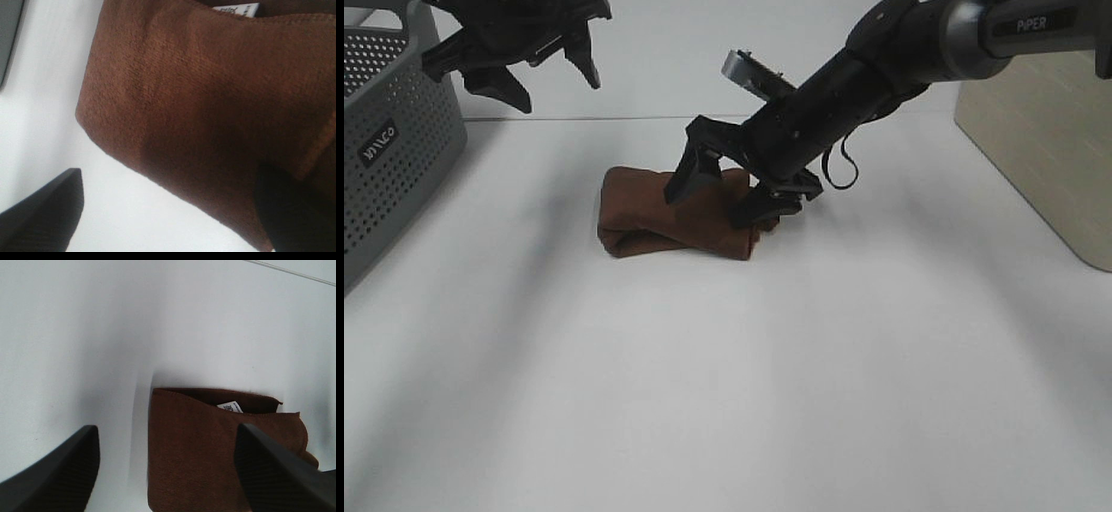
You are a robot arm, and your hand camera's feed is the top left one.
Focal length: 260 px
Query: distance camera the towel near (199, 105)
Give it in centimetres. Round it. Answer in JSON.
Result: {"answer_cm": 13}
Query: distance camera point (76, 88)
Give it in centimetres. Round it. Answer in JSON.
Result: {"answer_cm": 25}
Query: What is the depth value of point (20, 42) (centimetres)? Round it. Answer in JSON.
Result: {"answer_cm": 31}
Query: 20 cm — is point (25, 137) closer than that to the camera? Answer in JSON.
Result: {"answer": false}
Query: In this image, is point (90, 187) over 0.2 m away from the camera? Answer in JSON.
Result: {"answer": true}
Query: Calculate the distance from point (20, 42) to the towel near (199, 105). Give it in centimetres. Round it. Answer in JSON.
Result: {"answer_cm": 27}
